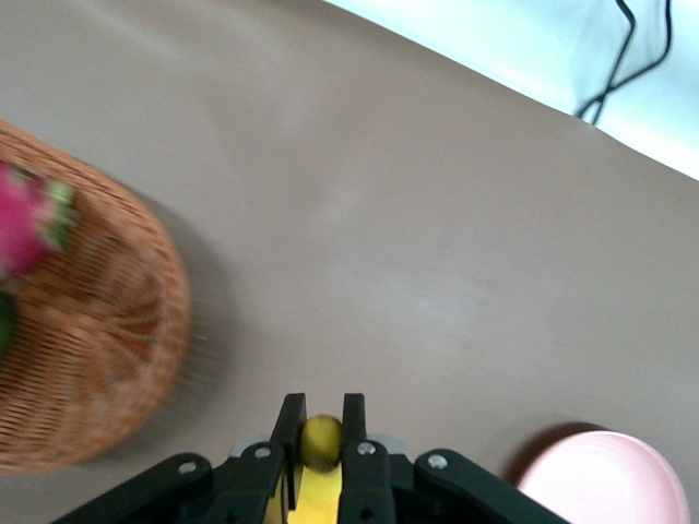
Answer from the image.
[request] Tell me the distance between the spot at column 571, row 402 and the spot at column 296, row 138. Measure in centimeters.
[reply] about 40.2 centimetres
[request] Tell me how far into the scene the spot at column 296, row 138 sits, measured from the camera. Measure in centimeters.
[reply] about 42.1 centimetres
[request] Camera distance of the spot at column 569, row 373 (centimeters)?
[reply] about 45.3 centimetres
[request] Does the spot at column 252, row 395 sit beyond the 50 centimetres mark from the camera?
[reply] nope
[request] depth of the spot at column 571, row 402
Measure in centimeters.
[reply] about 45.2 centimetres
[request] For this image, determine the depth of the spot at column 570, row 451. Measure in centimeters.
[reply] about 43.7 centimetres
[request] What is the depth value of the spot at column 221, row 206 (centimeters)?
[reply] about 40.9 centimetres
